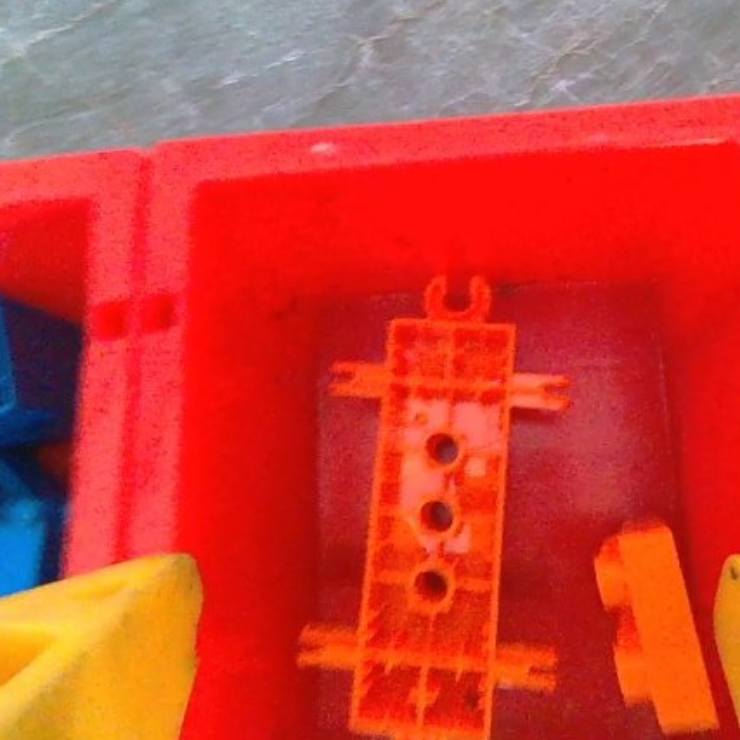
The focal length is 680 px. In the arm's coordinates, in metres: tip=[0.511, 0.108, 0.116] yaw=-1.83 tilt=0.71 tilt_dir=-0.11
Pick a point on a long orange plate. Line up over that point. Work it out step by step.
Long orange plate: pixel (437, 522)
Where the gripper would land: (495, 556)
Offset right in the image ≈ -0.013 m
Offset up in the image ≈ 0.008 m
Image right, in the arm's axes = (cos(yaw), sin(yaw)) = (cos(-1.83), sin(-1.83)) = (-0.256, -0.967)
Image up, in the arm's axes = (-sin(yaw), cos(yaw)) = (0.967, -0.256)
Move = offset right × image right + offset up × image up = -0.013 × (-0.256, -0.967) + 0.008 × (0.967, -0.256) = (0.011, 0.011) m
Goal = tip + move = (0.511, 0.108) + (0.011, 0.011) = (0.522, 0.119) m
Distance to move = √(0.011² + 0.011²) = 0.016 m
Already lined up (within 0.02 m)? 0.016 < 0.02, so yes
